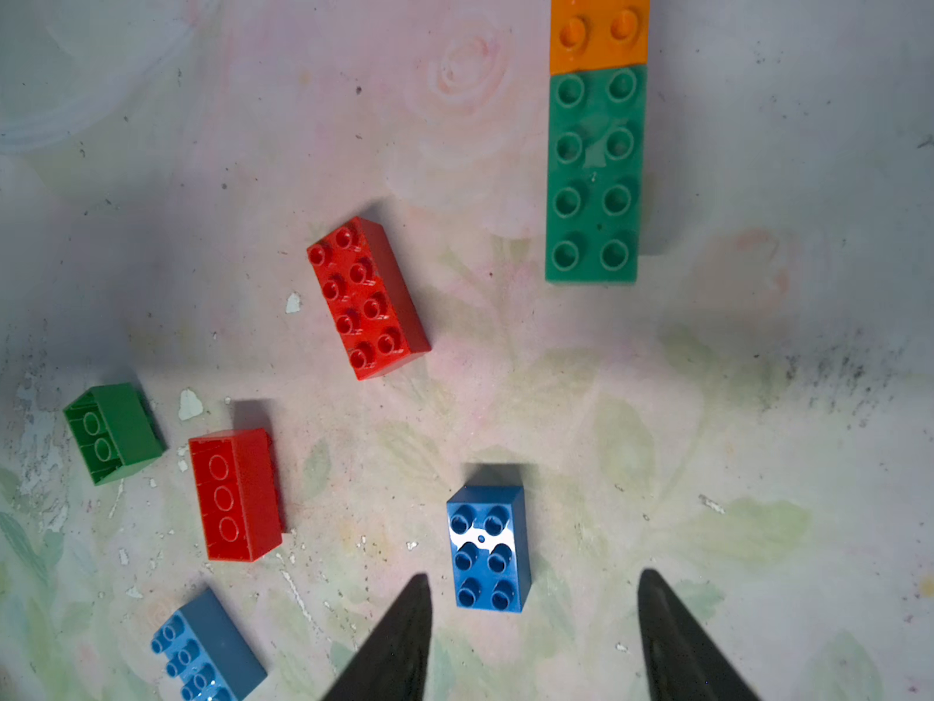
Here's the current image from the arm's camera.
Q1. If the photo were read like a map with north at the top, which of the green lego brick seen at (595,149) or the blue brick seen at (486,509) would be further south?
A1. The blue brick.

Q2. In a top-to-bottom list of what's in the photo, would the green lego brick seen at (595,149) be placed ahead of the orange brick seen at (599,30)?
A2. No.

